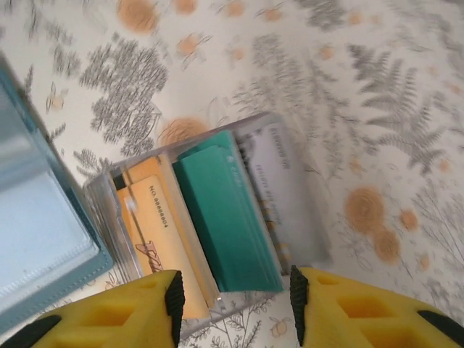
**Question:** After going 20 centimeters forward, am I still short of the teal card at x=225, y=212?
**Answer:** No

**Question:** How far left/right must the TCP travel to sit in line with the teal card at x=225, y=212?
**Answer:** 0.6 centimeters left

